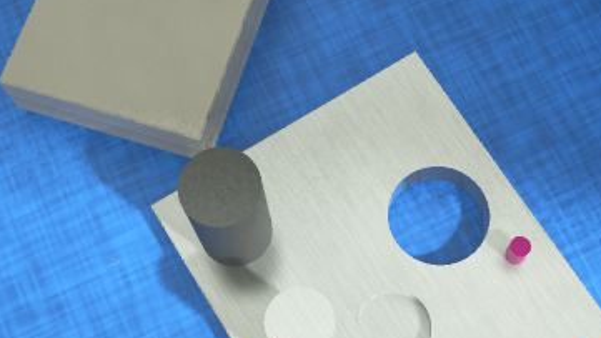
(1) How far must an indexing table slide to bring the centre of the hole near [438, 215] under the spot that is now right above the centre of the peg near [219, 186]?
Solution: 77 millimeters
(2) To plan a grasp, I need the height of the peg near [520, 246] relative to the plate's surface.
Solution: 13 millimeters
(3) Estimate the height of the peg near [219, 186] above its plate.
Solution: 56 millimeters
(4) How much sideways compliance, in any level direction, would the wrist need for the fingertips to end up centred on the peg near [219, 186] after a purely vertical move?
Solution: 110 millimeters
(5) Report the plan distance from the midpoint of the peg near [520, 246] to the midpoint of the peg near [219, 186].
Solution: 106 millimeters
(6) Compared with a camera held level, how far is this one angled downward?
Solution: 71°
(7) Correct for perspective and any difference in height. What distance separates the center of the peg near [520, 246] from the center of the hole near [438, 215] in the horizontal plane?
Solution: 32 millimeters
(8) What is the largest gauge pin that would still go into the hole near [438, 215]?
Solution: 39 millimeters
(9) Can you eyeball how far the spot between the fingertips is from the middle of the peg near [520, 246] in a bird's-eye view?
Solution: 104 millimeters
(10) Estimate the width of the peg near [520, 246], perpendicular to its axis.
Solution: 8 millimeters
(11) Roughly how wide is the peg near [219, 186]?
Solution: 27 millimeters
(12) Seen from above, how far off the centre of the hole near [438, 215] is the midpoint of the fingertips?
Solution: 107 millimeters
